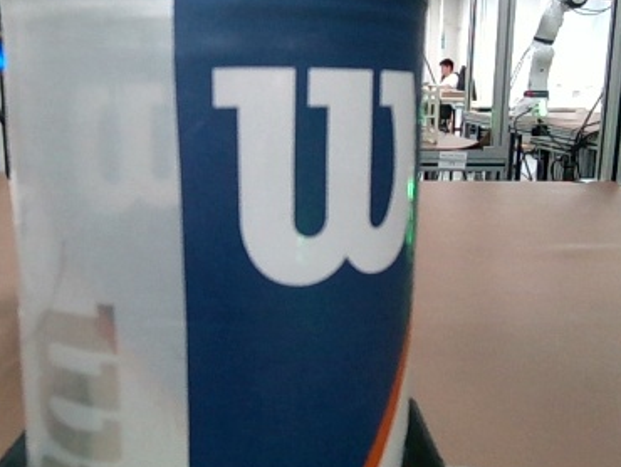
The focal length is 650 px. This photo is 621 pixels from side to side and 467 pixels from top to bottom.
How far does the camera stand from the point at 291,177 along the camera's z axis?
8.9cm

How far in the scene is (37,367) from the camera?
0.333 feet

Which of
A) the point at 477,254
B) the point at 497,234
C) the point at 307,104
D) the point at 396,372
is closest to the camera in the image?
the point at 307,104

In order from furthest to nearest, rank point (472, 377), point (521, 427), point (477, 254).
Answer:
1. point (477, 254)
2. point (472, 377)
3. point (521, 427)

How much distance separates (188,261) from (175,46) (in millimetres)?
29

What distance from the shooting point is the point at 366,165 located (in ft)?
0.31

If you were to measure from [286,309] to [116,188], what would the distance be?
29 millimetres

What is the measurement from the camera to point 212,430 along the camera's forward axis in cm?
9.5

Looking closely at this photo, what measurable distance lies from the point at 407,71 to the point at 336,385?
0.05m

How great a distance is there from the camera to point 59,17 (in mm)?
84

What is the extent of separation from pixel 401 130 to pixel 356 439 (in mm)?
49

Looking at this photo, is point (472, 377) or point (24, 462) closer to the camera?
point (24, 462)

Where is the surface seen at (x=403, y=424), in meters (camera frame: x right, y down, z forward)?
(0.016, 0.033, 0.117)

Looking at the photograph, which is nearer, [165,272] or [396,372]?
[165,272]

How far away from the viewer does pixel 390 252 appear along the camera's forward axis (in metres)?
0.10

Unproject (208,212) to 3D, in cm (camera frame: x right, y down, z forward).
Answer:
(-1.4, -0.3, 8.7)

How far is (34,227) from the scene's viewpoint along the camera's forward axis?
95mm

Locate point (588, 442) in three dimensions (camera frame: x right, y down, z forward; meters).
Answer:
(0.149, 0.112, 0.363)

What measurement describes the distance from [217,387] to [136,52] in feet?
0.15

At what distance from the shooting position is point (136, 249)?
0.291 feet

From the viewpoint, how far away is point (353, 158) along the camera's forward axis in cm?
9.3

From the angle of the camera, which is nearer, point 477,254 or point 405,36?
point 405,36
